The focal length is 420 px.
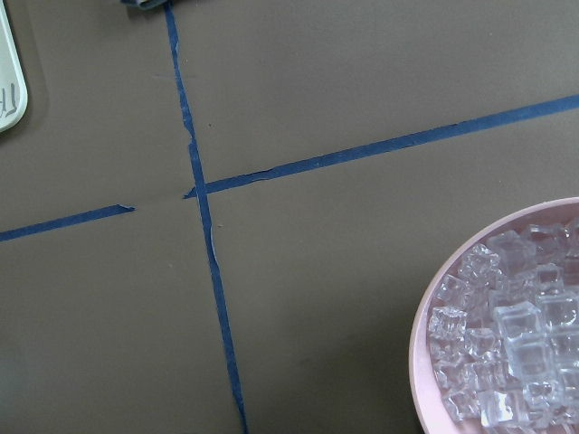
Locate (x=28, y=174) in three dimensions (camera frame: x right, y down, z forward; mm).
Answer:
(-282, -45, 449)

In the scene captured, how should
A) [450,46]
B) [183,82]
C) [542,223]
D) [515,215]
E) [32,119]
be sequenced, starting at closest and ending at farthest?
1. [515,215]
2. [542,223]
3. [450,46]
4. [183,82]
5. [32,119]

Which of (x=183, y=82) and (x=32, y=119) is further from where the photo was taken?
(x=32, y=119)

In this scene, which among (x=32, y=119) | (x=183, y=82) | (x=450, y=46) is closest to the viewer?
(x=450, y=46)

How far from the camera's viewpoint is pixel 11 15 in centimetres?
45.3

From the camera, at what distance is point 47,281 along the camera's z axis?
1.462 ft

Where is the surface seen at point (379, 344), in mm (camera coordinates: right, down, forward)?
(76, 110, 358)

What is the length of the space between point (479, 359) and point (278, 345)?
0.170m

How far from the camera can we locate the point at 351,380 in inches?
14.36

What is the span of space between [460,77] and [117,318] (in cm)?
39.1

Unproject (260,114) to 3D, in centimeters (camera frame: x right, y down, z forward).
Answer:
(-2.8, -9.3, 38.2)

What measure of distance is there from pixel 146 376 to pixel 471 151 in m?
0.369

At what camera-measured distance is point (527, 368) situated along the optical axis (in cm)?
28.0

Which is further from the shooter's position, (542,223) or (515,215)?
(542,223)

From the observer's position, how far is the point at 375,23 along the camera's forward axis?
1.165 ft

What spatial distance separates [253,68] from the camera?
1.257 ft

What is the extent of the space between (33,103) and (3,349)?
0.273 meters

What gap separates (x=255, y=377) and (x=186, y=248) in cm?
13.7

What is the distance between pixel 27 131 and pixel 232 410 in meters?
0.361

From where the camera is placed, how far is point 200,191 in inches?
15.69

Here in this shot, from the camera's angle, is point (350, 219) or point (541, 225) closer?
point (541, 225)

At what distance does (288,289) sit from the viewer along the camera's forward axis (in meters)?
0.378

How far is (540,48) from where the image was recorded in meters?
0.324
